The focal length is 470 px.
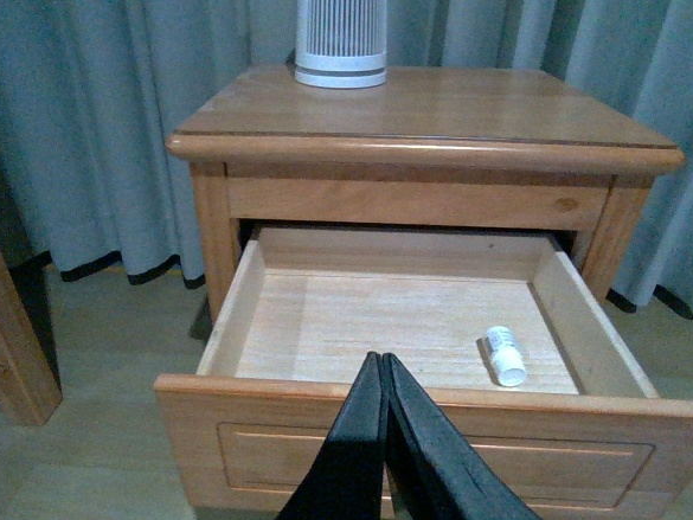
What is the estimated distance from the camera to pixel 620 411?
0.930 feet

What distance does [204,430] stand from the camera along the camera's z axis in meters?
0.30

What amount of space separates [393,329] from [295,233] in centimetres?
15.4

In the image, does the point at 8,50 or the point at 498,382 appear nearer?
the point at 498,382

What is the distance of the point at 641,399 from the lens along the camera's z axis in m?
0.29

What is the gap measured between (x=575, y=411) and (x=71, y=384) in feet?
2.50

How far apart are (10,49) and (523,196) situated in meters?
0.79

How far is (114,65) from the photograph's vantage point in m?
0.78

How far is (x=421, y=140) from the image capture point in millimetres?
445

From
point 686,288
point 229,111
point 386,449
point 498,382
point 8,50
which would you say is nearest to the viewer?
point 386,449

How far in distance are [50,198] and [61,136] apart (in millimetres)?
115

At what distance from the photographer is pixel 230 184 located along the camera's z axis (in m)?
0.47

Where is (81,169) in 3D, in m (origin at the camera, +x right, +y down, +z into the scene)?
(-0.508, -0.172, 0.891)

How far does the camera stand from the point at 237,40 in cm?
78.0

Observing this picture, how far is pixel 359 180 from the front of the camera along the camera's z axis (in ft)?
1.54

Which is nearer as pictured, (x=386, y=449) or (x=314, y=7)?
(x=386, y=449)

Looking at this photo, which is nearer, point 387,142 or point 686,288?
point 387,142

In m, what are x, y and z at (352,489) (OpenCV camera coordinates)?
(0.001, 0.031, 0.063)

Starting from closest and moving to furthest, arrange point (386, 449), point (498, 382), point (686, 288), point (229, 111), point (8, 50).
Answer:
point (386, 449) < point (498, 382) < point (229, 111) < point (8, 50) < point (686, 288)

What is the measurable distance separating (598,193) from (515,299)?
135 mm

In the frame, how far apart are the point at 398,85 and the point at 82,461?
0.68 meters

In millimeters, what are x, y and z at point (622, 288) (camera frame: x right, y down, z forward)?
(548, 57, 945)

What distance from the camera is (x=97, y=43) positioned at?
74.2 cm
